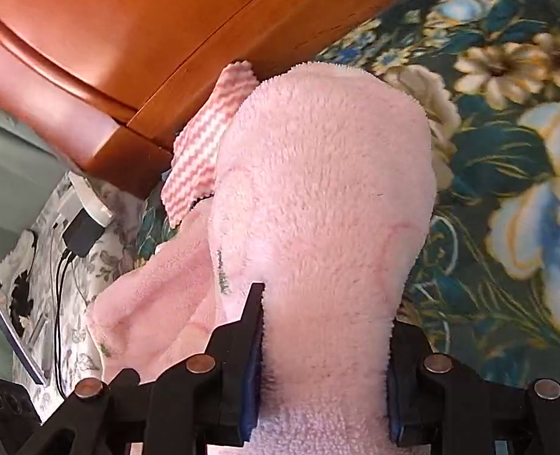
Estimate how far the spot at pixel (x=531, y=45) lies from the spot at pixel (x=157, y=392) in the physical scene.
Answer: About 37.0 cm, straight-line.
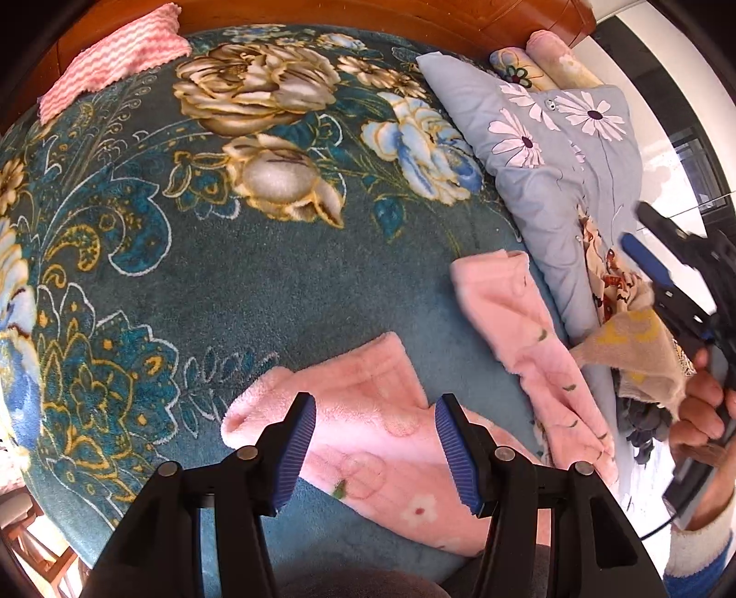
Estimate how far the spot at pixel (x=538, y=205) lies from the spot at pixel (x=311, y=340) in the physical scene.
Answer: About 35.9 cm, straight-line.
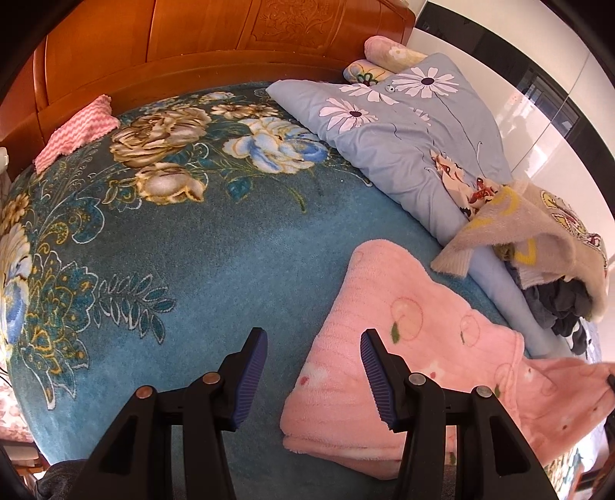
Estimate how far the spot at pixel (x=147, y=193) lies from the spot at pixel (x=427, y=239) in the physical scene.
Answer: About 44.3 cm, straight-line.
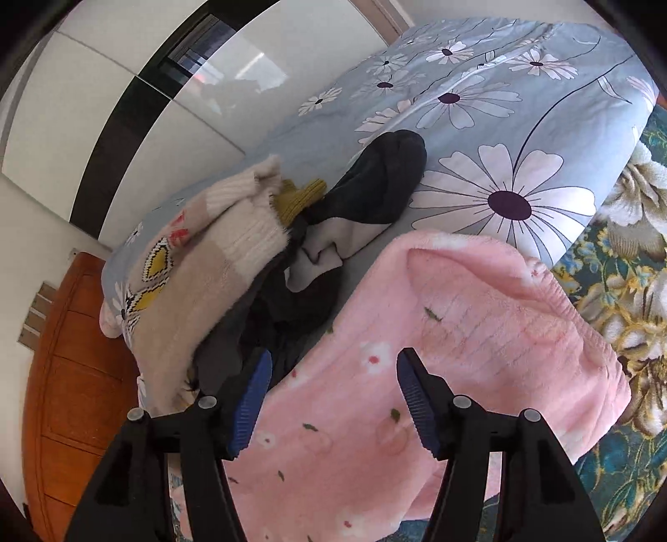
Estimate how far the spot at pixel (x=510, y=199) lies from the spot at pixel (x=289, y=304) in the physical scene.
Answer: About 27.3 cm, straight-line.
